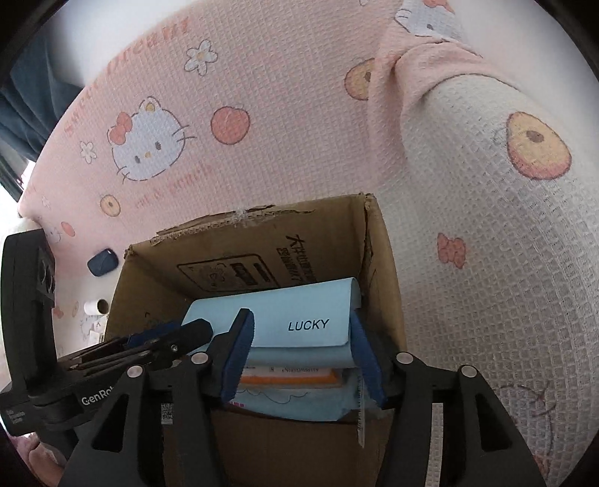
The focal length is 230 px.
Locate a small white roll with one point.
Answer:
(96, 307)

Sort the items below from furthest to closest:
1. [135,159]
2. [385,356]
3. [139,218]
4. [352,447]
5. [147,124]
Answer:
[139,218] → [135,159] → [147,124] → [352,447] → [385,356]

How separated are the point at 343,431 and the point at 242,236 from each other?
24.1cm

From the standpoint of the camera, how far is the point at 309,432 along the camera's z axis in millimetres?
215

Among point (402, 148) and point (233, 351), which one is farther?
point (402, 148)

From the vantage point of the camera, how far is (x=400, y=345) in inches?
3.64

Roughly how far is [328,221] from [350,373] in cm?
14.1

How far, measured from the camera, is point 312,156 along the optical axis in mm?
337

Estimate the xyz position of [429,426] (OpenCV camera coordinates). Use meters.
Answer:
(0.036, 0.049, 0.044)

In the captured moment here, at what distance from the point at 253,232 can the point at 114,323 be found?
6.62 inches

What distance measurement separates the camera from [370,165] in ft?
0.98

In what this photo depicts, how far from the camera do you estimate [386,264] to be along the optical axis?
11.7cm

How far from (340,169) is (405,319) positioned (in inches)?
9.33

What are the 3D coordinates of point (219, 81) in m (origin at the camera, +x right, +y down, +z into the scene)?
(-0.120, -0.250, 0.253)

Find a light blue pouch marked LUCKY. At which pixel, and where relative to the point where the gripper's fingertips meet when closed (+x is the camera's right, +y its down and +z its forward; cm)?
(300, 322), offset (-0.2, 0.6, 0.7)

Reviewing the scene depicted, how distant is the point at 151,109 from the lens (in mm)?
263

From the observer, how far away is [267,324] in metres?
0.14

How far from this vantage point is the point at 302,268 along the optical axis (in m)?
0.20

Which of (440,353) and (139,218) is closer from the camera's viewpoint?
(440,353)
